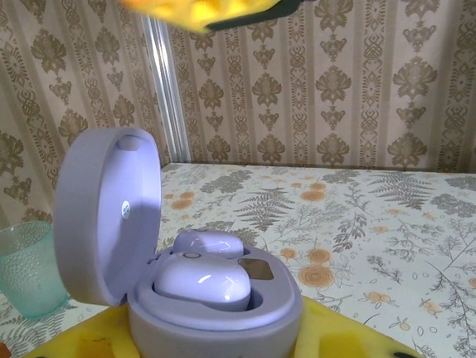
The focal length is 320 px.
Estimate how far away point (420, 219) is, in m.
0.448
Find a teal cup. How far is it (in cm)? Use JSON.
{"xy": [17, 257], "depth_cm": 32.9}
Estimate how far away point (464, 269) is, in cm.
35.0
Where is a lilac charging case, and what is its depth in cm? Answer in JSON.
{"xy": [207, 352], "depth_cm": 5.6}
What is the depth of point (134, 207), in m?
0.093
